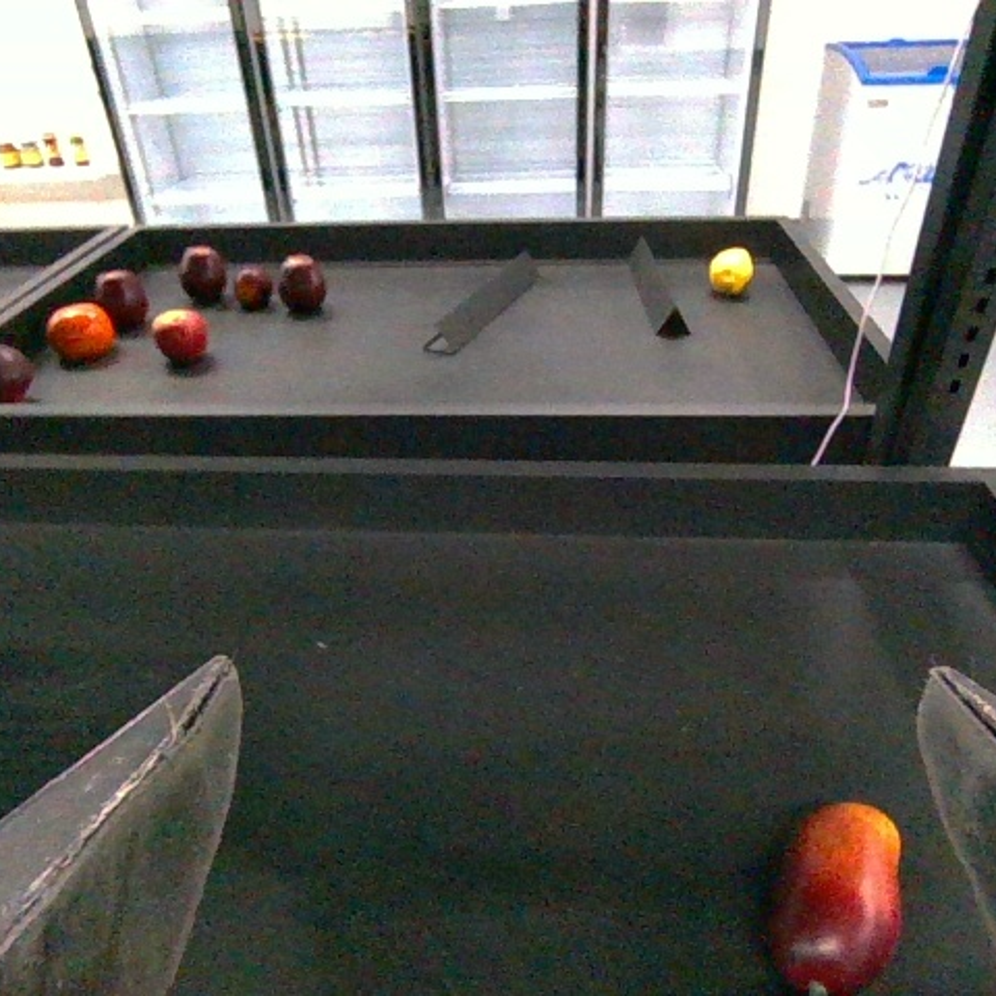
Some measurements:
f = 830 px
Question: Lining up with the apple near 837,893 — what's the left/right and up/down move for the gripper? Roughly is fine.
Answer: right: 16 centimetres, down: 32 centimetres

Question: Along the approach direction, how far is the apple near 837,893 past the fingertips? Roughly is fine.
Answer: 20 centimetres

